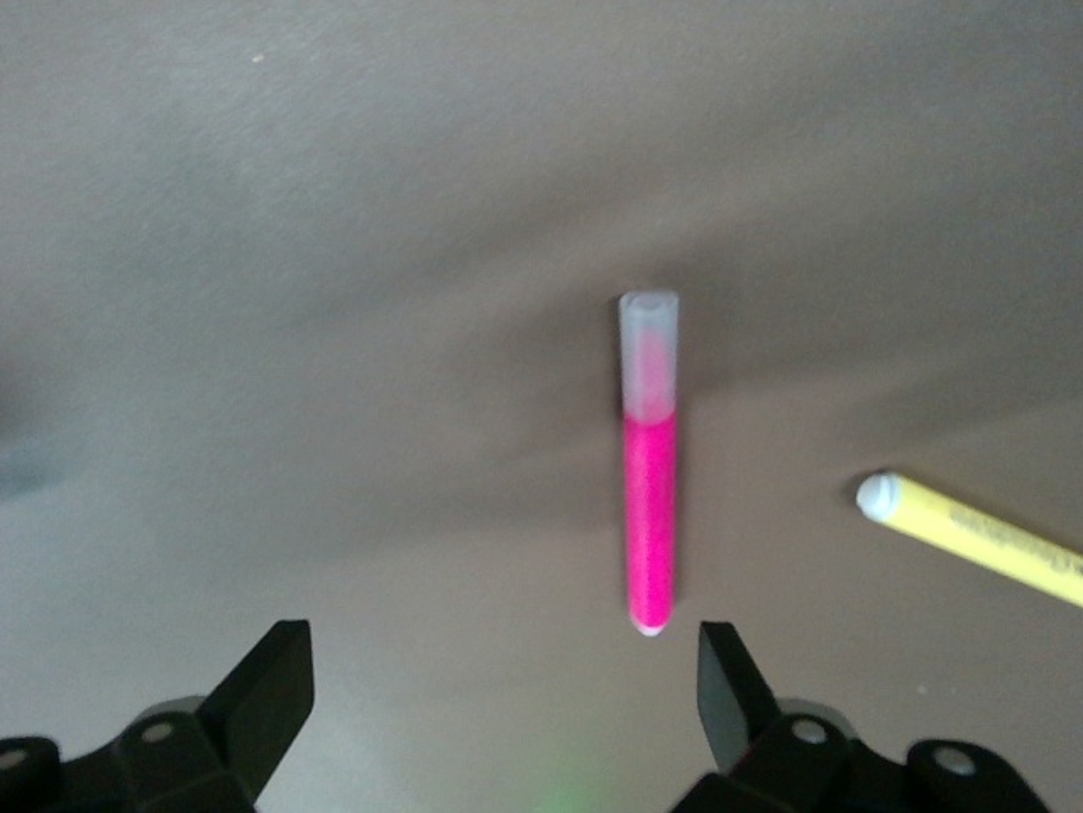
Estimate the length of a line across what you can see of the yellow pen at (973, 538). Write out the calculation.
Actual span ~ 1.7 cm
Endpoints: (964, 560), (985, 511)
Span in the image = sqrt((985 - 964)**2 + (560 - 511)**2) = 53 px
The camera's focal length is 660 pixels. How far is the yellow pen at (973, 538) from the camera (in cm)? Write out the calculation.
Depth = focal length * actual span / span in the image = 660 * 1.7 / 53 = 21.2 cm
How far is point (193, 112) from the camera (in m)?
0.17
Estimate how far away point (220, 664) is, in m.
0.32
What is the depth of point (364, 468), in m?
0.23
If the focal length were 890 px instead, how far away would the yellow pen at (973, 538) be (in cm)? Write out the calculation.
Depth = focal length * actual span / span in the image = 890 * 1.7 / 53 = 28.5 cm
